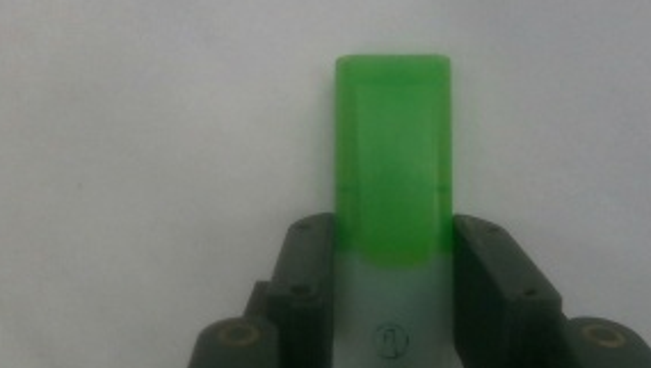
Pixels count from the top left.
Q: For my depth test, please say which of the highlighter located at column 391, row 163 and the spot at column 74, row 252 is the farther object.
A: spot at column 74, row 252
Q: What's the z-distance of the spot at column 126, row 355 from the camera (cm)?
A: 11.4
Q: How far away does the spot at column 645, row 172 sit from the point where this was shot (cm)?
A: 10.8
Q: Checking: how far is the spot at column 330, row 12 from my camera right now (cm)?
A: 11.5
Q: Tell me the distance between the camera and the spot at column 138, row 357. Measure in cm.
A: 11.4
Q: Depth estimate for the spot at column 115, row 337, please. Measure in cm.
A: 11.4
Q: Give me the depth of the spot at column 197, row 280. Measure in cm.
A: 11.4
